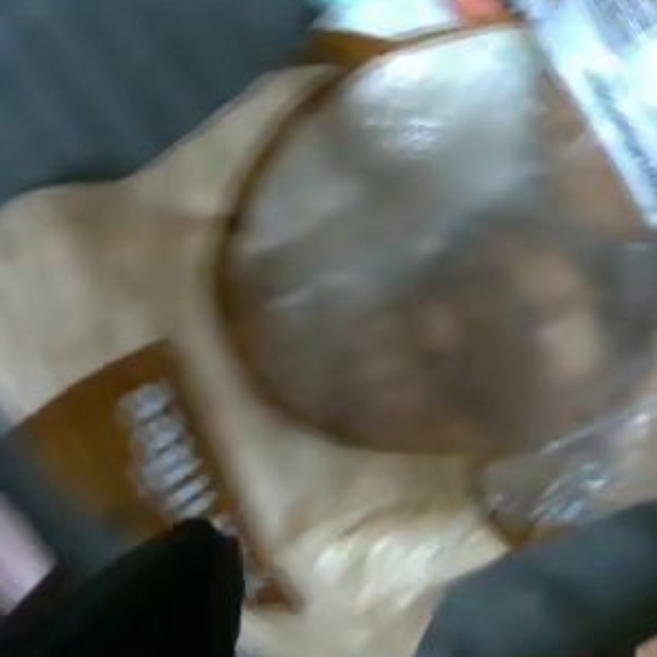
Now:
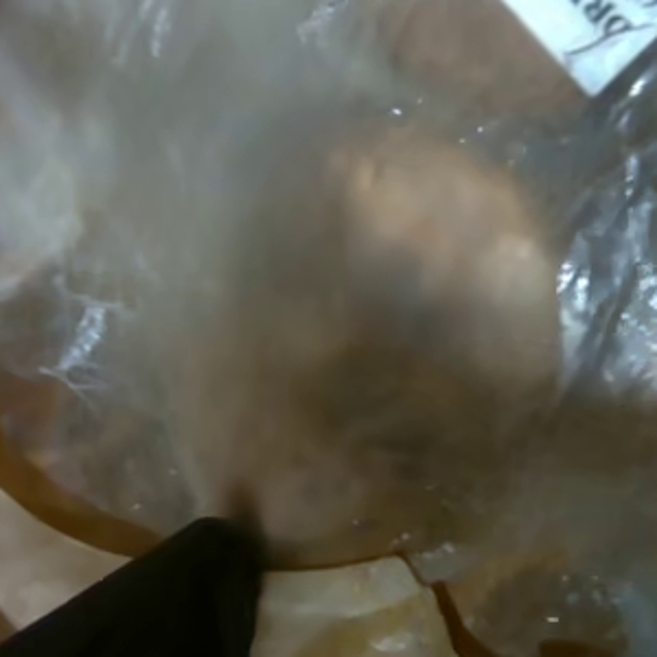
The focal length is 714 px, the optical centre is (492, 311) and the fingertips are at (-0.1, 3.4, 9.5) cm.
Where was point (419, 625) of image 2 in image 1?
[464, 496]
